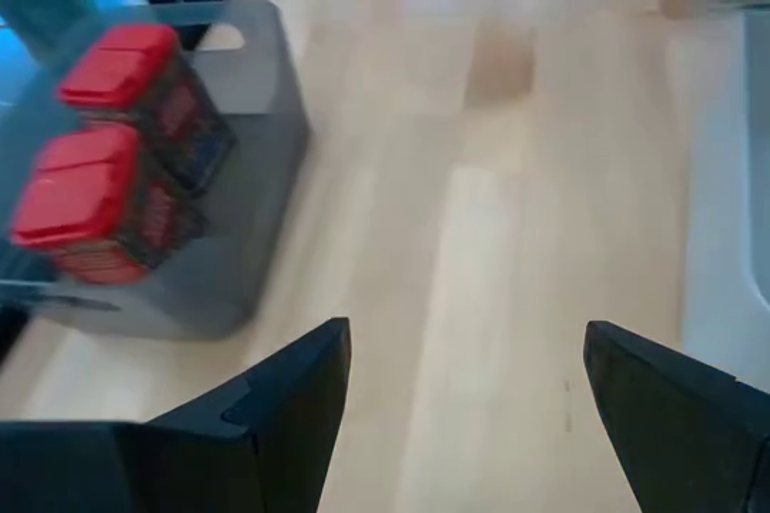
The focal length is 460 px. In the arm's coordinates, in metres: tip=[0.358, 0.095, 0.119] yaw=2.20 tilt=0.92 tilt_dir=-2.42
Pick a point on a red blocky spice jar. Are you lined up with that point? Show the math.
Red blocky spice jar: pixel (107, 215)
Spot straight below the gripper: (474, 447)
Offset right in the picture ≈ -0.153 m
Offset up in the picture ≈ 0.085 m
Picture right, in the arm's axes = (cos(yaw), sin(yaw)) = (cos(2.20), sin(2.20)) = (-0.589, 0.808)
Picture up, in the arm's axes = (-sin(yaw), cos(yaw)) = (-0.808, -0.589)
Move = offset right * picture right + offset up * picture up = -0.153 * (-0.589, 0.808) + 0.085 * (-0.808, -0.589) = (0.021, -0.174) m
New position = tip + move = (0.358, 0.095) + (0.021, -0.174) = (0.379, -0.079) m
Distance to move = sqrt(0.021^2 + (-0.174)^2) = 0.175 m
Lined up (within 0.02 m)? 0.175 >= 0.02, so no
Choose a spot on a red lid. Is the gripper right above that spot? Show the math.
Red lid: pixel (76, 191)
Spot straight below the gripper: (474, 447)
Offset right in the picture ≈ -0.170 m
Offset up in the picture ≈ 0.096 m
Picture right, in the arm's axes = (cos(yaw), sin(yaw)) = (cos(2.20), sin(2.20)) = (-0.589, 0.808)
Picture up, in the arm's axes = (-sin(yaw), cos(yaw)) = (-0.808, -0.589)
Move = offset right * picture right + offset up * picture up = -0.170 * (-0.589, 0.808) + 0.096 * (-0.808, -0.589) = (0.023, -0.194) m
New position = tip + move = (0.358, 0.095) + (0.023, -0.194) = (0.381, -0.099) m
Distance to move = sqrt(0.023^2 + (-0.194)^2) = 0.195 m
Lined up (within 0.02 m)? 0.195 >= 0.02, so no
